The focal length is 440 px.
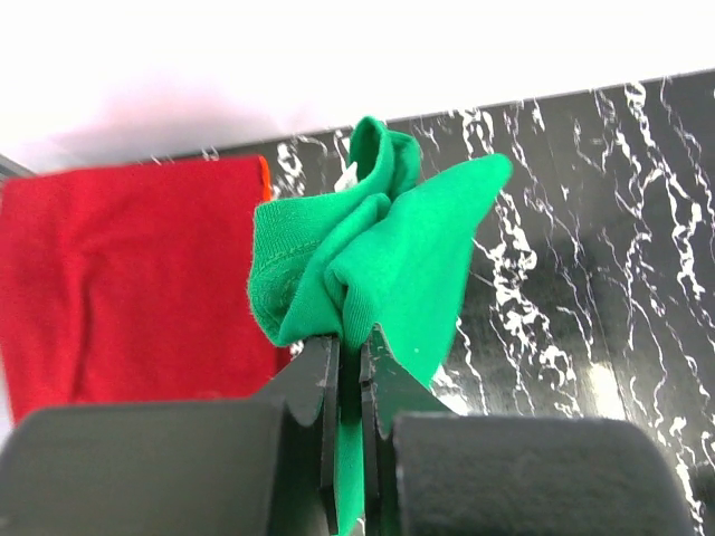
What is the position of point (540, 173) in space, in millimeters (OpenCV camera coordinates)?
(221, -121, 531)

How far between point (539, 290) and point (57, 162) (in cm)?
57.7

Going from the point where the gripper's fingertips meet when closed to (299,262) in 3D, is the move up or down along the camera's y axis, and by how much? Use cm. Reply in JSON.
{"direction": "up", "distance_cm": 2.2}

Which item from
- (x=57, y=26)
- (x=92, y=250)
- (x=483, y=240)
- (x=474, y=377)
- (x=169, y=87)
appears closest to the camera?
(x=57, y=26)

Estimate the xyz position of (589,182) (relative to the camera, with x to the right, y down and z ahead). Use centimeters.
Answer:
(28.1, -10.9, 52.8)

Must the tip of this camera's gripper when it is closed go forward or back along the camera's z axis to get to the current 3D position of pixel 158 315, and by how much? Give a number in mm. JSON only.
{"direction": "forward", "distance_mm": 228}

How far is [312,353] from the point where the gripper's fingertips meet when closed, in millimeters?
45

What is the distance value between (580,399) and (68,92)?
1.961 ft

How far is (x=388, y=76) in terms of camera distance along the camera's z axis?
1.510 feet

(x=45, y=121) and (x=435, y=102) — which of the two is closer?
(x=45, y=121)

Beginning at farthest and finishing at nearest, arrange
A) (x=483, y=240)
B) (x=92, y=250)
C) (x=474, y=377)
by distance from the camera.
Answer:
(x=483, y=240)
(x=474, y=377)
(x=92, y=250)

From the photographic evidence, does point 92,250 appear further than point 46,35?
Yes

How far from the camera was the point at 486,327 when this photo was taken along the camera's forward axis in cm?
49.1

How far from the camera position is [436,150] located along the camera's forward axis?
1.759 feet

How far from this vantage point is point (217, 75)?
408mm

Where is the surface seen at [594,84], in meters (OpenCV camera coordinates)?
(0.300, -0.240, 0.549)

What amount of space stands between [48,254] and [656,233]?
641mm

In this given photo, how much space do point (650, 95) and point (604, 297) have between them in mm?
278

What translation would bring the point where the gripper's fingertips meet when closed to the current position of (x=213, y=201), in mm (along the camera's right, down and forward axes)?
(-131, -84, 248)

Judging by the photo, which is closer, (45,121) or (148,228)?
(148,228)

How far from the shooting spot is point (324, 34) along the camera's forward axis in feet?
1.254

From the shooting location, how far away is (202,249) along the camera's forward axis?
0.389m

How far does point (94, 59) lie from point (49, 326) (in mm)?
228

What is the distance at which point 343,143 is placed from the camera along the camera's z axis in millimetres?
536

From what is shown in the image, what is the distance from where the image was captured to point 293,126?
0.522 meters

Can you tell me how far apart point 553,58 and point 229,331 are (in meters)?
0.450

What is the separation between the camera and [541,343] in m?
0.487
